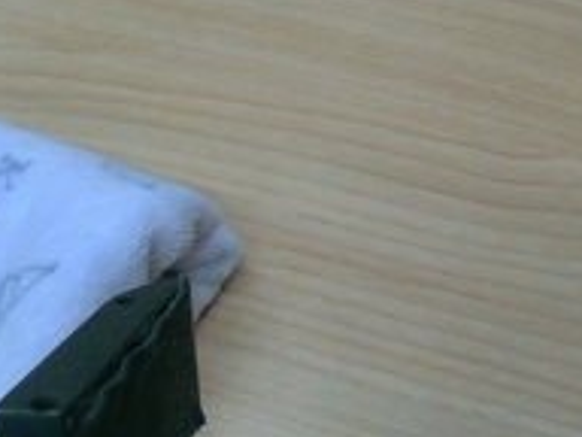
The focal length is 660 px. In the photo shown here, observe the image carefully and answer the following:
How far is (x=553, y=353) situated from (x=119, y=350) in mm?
97

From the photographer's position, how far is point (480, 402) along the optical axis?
0.13 meters

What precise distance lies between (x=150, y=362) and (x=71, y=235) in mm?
63

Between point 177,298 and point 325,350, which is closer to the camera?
point 177,298

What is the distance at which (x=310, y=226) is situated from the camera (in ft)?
0.56

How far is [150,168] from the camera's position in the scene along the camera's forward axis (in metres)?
0.20

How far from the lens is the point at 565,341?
0.451ft

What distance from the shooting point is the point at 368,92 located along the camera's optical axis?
7.93 inches

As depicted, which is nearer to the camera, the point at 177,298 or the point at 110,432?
the point at 110,432

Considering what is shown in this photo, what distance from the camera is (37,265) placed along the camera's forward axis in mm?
135

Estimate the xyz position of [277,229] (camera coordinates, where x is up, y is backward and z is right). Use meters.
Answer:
(-0.003, -0.173, -0.003)

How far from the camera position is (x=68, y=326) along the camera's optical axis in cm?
12.3

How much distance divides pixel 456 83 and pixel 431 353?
92mm

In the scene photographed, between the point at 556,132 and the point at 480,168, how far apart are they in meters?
0.03

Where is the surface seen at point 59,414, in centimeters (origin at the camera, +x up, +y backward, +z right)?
(-1.9, -6.4, -2.2)

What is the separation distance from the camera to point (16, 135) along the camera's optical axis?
0.17 m

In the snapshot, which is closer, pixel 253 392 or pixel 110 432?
pixel 110 432

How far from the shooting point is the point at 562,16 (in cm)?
21.1

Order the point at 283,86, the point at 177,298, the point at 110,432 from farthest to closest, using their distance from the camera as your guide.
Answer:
the point at 283,86 > the point at 177,298 > the point at 110,432

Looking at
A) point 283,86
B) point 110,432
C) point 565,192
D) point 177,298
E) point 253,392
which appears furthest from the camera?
point 283,86

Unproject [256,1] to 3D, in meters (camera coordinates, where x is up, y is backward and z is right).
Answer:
(0.076, -0.242, -0.011)

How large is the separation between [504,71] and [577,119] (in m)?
0.03

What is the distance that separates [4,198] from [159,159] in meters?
0.05
